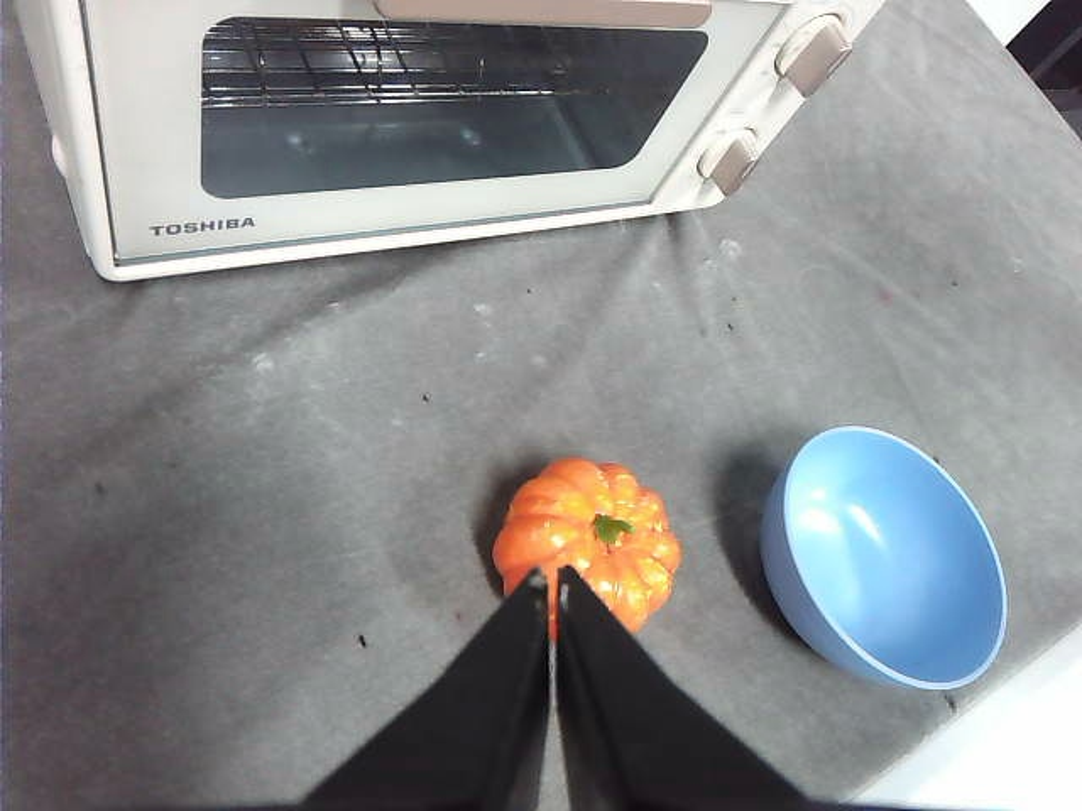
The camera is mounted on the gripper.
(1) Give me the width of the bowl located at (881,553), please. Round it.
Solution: 0.13 meters
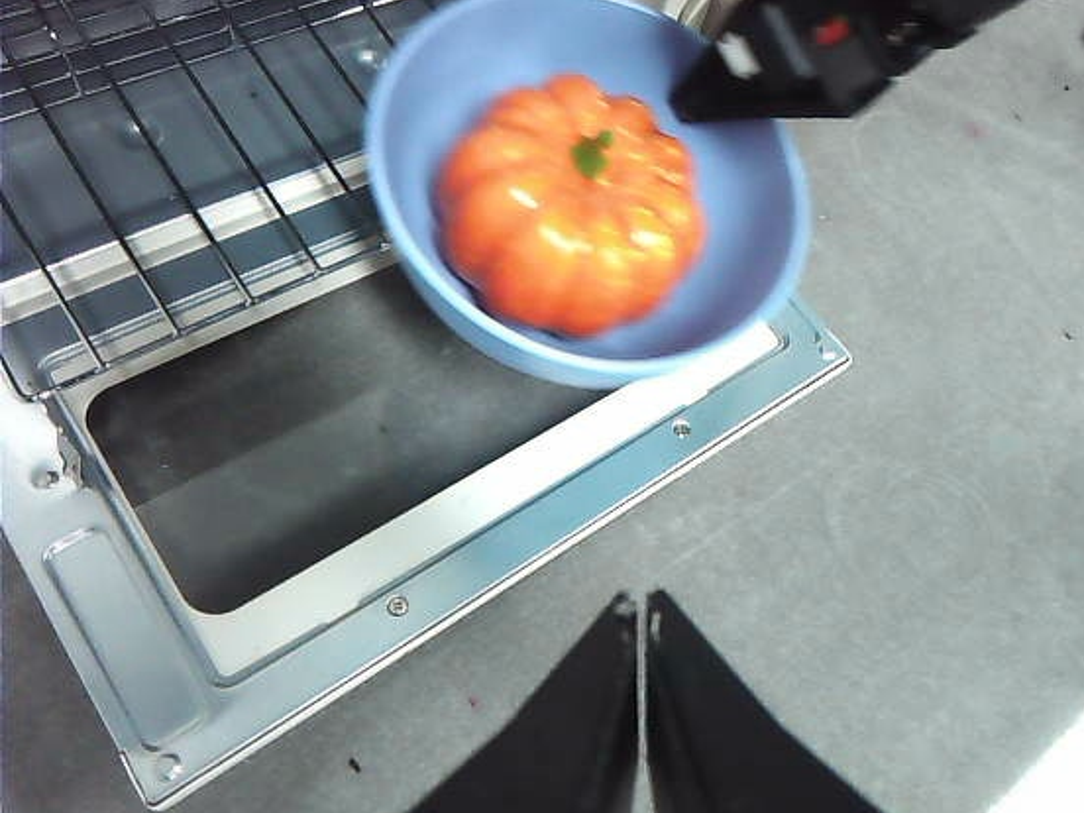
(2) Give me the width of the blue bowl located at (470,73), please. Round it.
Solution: 0.14 meters
